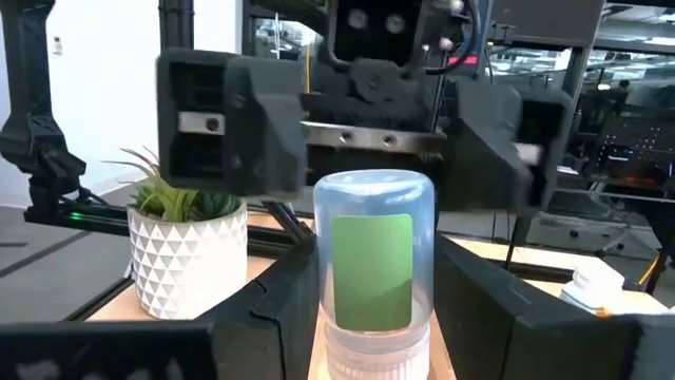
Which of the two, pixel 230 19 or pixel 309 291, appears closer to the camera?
pixel 309 291

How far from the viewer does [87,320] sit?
14.78 inches

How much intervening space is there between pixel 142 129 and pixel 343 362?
2.99 meters

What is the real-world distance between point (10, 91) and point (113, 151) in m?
2.42

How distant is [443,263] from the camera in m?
0.09

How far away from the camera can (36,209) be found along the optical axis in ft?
1.84

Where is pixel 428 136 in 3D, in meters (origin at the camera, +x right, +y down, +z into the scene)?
(0.037, -0.023, 0.150)

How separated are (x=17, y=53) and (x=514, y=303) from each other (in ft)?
2.32

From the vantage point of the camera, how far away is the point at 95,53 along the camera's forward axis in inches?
93.66

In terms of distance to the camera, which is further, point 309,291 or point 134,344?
point 309,291

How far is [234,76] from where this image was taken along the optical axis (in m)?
0.13

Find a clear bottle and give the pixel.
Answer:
[374,265]

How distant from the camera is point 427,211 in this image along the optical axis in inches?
3.72

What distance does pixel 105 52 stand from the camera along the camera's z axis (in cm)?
239.9

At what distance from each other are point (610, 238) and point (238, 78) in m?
3.68

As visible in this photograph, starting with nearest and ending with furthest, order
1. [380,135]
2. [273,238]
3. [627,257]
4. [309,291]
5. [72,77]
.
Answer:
1. [309,291]
2. [380,135]
3. [273,238]
4. [72,77]
5. [627,257]

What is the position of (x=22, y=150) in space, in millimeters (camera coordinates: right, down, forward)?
(-480, -58, 502)

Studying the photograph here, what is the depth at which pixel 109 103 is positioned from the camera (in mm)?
2479
